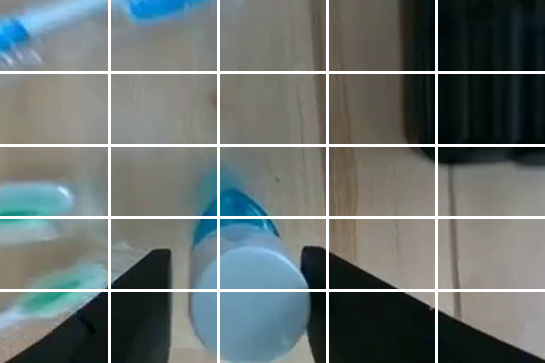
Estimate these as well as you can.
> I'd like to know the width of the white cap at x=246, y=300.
About 21 mm across.
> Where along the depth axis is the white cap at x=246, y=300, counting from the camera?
Somewhere near 88 mm.
